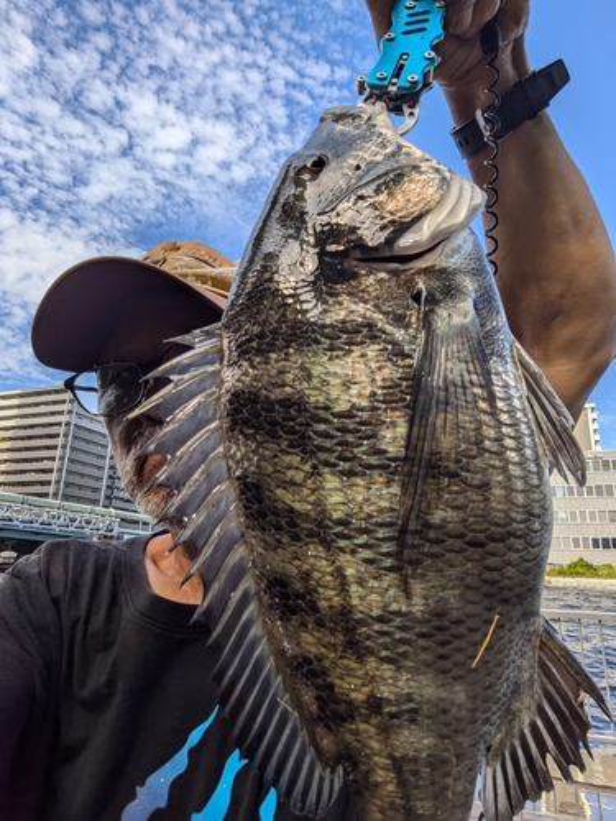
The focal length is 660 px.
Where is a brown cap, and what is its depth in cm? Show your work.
Position in the image: (130, 306)
Opposite edges: (32, 340), (234, 268)
Size in pixels = sqrt((234 - 32)^2 + (340 - 268)^2) = 214 px
Actual size: about 18.0 cm
Depth = focal length * actual size / size in pixels = 660 * 18.0 / 214 = 55.5 cm
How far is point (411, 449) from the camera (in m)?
0.34
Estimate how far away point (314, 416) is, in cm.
35.3
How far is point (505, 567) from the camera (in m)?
0.34
